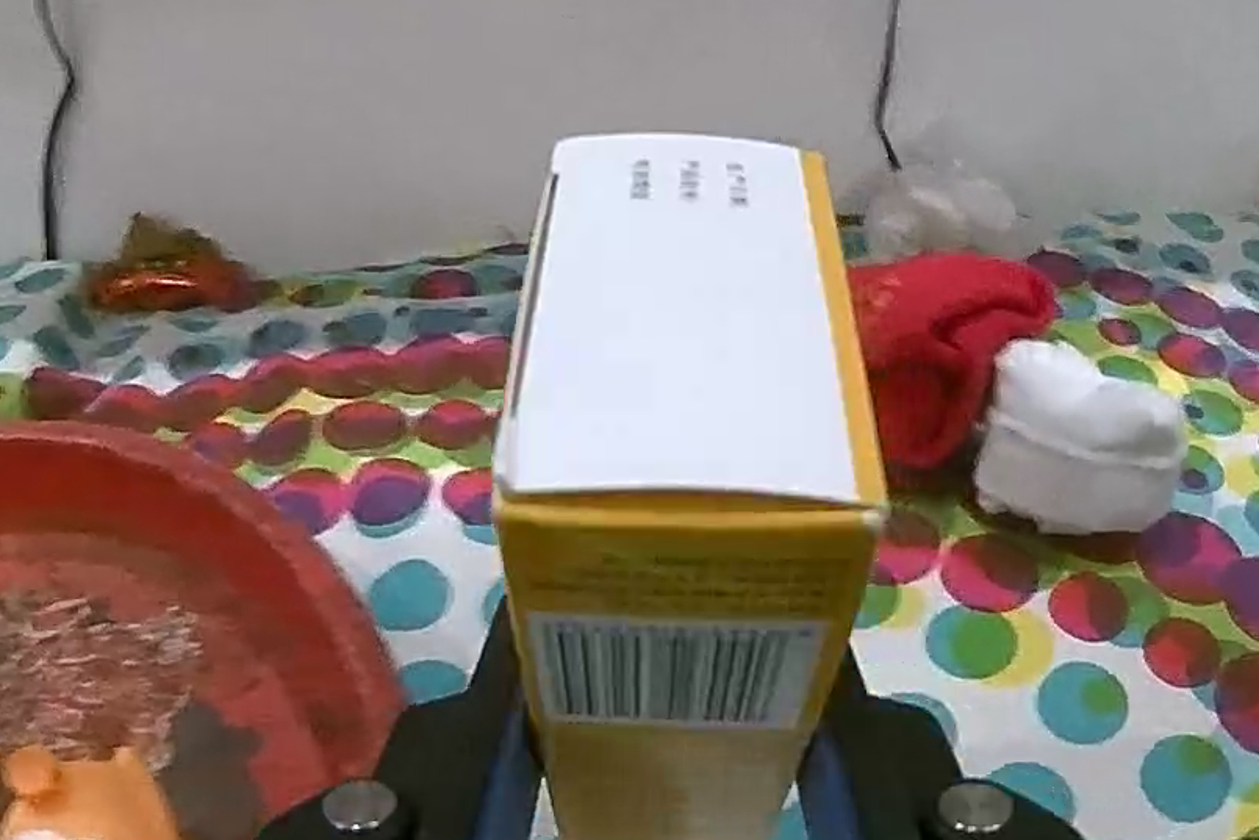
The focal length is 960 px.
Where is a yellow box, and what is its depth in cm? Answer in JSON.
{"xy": [692, 496], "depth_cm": 6.7}
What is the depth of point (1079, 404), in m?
0.23
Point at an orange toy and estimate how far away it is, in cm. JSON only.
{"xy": [110, 800], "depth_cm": 15.2}
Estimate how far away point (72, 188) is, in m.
0.37
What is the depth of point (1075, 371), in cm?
23.7
